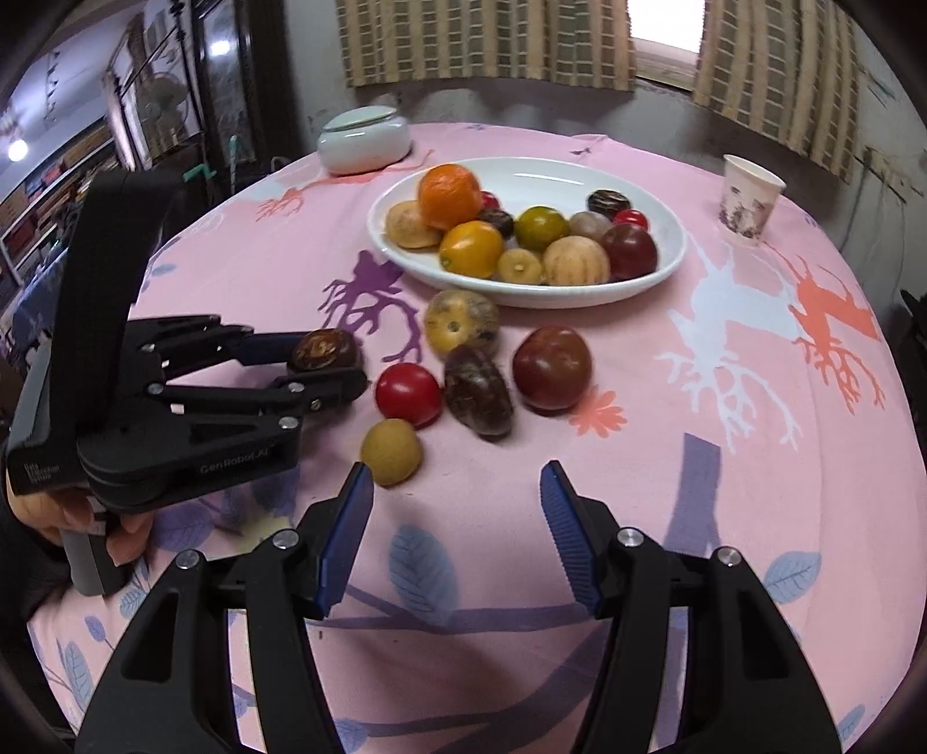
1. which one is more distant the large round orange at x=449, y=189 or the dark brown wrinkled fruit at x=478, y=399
large round orange
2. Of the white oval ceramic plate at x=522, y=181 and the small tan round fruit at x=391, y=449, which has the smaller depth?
small tan round fruit
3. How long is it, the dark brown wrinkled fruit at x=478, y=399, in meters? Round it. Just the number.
0.04
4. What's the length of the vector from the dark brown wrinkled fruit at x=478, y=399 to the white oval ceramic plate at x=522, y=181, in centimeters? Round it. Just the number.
29
